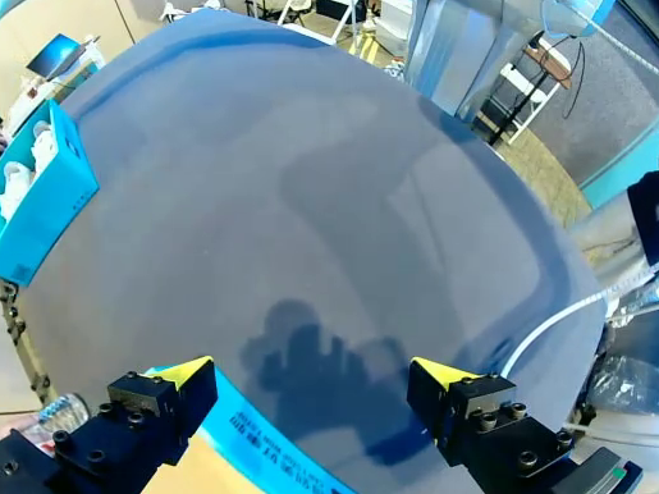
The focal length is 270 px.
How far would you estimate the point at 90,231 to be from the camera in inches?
14.09

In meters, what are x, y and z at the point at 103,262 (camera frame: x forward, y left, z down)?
(0.342, 0.385, 0.022)

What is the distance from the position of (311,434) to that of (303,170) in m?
0.389

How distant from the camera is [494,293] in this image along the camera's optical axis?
0.377 metres

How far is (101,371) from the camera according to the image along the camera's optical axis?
28.3 cm

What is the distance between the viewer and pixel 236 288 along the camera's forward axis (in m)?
0.351

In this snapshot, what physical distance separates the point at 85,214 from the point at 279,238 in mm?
412

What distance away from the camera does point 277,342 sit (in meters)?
0.332

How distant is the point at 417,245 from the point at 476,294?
0.125m

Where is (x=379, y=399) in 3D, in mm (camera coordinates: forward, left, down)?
(316, -69, 203)

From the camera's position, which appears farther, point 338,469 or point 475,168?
point 475,168

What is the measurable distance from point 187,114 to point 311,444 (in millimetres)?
623

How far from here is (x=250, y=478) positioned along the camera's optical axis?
156mm

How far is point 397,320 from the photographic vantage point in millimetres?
354

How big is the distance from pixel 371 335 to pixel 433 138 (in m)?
0.379

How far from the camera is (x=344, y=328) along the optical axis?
1.132 ft

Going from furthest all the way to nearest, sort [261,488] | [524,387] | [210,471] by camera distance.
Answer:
[524,387] > [210,471] > [261,488]

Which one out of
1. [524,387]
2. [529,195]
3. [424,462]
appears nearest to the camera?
[424,462]

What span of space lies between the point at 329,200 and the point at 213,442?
34.7cm

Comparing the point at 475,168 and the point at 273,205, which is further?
the point at 475,168

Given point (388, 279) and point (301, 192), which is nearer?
point (388, 279)

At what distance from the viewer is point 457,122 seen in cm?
49.4

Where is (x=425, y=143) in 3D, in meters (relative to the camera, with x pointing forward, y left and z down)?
(0.461, -0.181, -0.194)
